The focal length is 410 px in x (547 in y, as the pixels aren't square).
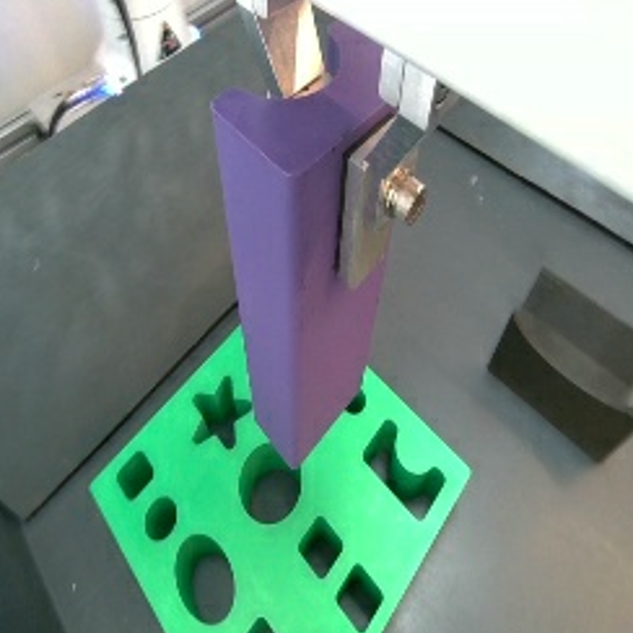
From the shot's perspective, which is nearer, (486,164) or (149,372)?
(149,372)

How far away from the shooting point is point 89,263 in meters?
0.525

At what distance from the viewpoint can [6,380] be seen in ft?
1.470

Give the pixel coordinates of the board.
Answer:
(284, 514)

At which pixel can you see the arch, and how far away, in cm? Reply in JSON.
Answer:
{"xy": [299, 271], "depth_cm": 13.6}

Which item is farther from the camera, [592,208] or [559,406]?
[592,208]

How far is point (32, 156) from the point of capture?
2.077ft

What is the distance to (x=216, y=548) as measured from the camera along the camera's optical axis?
13.61 inches

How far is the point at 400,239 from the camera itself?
529mm

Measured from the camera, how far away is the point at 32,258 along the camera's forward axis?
532 millimetres

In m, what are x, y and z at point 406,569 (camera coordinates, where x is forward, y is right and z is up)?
(0.309, 0.068, -0.144)

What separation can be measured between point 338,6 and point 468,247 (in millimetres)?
476

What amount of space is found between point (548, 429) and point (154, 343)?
0.427 m

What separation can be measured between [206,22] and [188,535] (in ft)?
2.971

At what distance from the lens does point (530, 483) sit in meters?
0.385

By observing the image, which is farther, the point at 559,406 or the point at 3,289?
the point at 3,289

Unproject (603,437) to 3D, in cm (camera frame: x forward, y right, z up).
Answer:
(37.5, 26.2, -8.3)

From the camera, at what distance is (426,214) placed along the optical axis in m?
0.549

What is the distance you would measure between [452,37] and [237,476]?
31.9 cm
